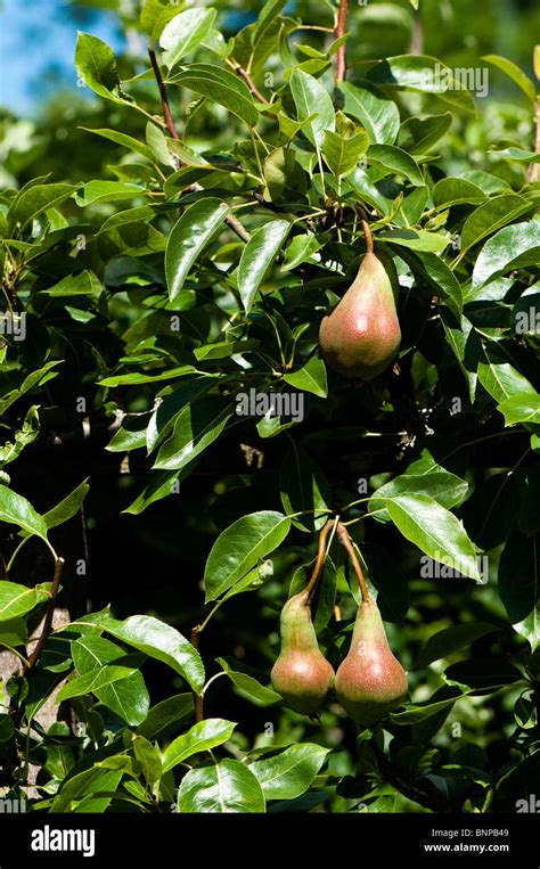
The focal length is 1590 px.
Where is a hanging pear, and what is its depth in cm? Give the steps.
Location: (362, 324)
Edges: (350, 376), (379, 259)
Apparent span = sqrt((379 - 350)**2 + (376 - 259)**2) = 121 px
Actual span ~ 7.5 cm
Distance = focal length * actual span / apparent span = 1590 * 7.5 / 121 = 98.6 cm
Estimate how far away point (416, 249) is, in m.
0.998
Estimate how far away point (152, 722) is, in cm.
100.0
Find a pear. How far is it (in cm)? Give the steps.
Location: (370, 670)
Edges: (369, 598), (370, 723)
Apparent span = sqrt((370 - 369)**2 + (723 - 598)**2) = 125 px
Actual span ~ 7.6 cm
Distance = focal length * actual span / apparent span = 1590 * 7.6 / 125 = 96.7 cm
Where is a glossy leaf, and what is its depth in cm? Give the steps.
Location: (243, 549)
Edges: (205, 585), (279, 513)
Apparent span = sqrt((279 - 205)**2 + (585 - 513)**2) = 103 px
Actual span ~ 6.6 cm
Distance = focal length * actual span / apparent span = 1590 * 6.6 / 103 = 101.9 cm
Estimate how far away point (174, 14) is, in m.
1.152
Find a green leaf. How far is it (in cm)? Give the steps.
Location: (422, 79)
Edges: (376, 64), (472, 97)
Apparent span = sqrt((472 - 376)**2 + (97 - 64)**2) = 102 px
Actual span ~ 8.0 cm
Distance = focal length * actual span / apparent span = 1590 * 8.0 / 102 = 124.7 cm
